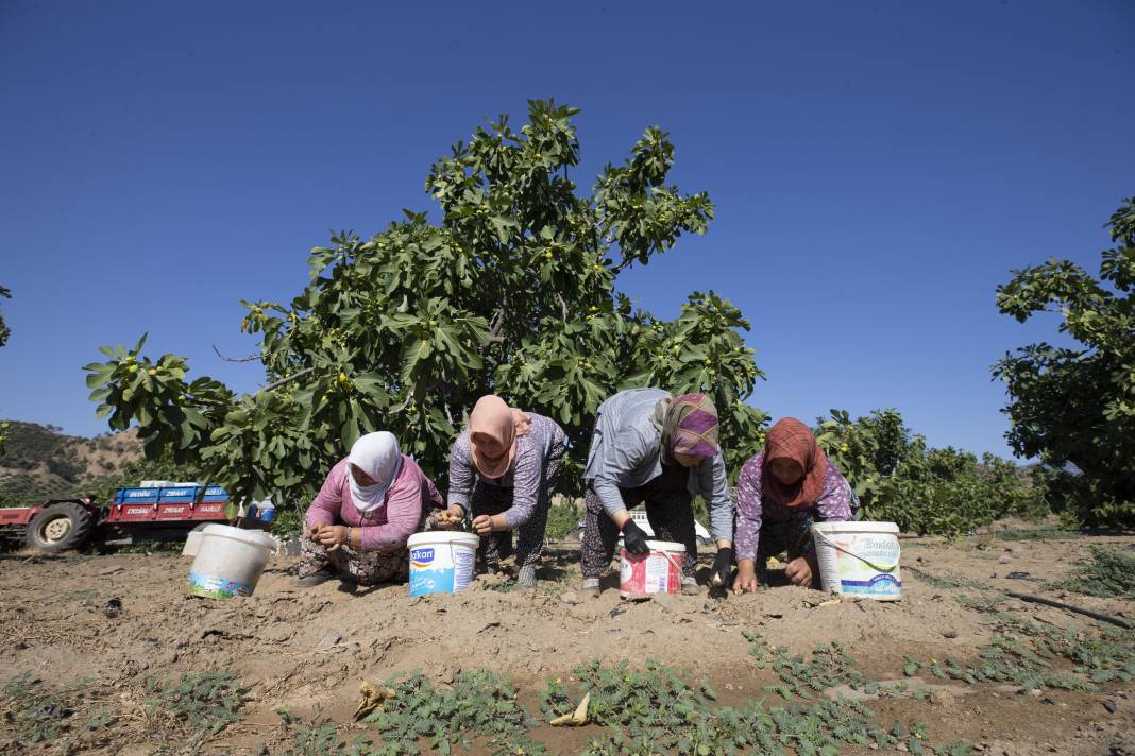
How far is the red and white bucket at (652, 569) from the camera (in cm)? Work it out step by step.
Endpoints: (619, 565), (685, 565)
Actual span ≈ 33.2 cm
Span in the image = 685 - 619 = 66 px
Focal length ≈ 690 px
Distance from the camera = focal length · actual span / span in the image = 690 · 33.2 / 66 = 347.1 cm
